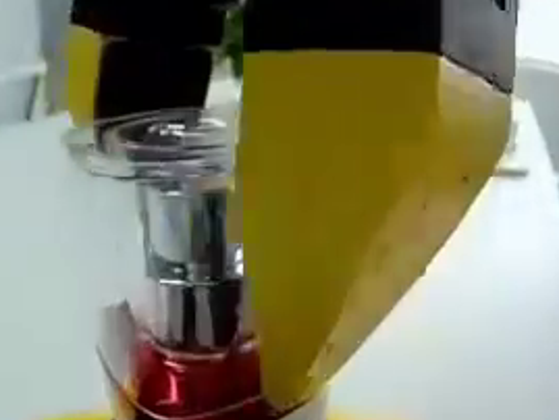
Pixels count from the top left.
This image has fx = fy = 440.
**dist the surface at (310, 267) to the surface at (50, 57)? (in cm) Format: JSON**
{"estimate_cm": 338.8}

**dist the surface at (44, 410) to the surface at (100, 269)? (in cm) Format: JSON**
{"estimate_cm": 15.8}

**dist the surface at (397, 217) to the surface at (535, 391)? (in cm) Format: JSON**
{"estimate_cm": 26.1}

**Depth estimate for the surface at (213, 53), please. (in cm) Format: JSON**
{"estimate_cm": 8.2}

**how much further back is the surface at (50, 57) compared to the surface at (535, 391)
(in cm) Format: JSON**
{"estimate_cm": 255.5}

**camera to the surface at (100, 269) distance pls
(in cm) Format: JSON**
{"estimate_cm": 34.1}

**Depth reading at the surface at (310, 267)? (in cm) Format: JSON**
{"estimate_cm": 4.1}

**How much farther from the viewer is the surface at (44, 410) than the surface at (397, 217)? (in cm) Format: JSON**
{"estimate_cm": 16.1}

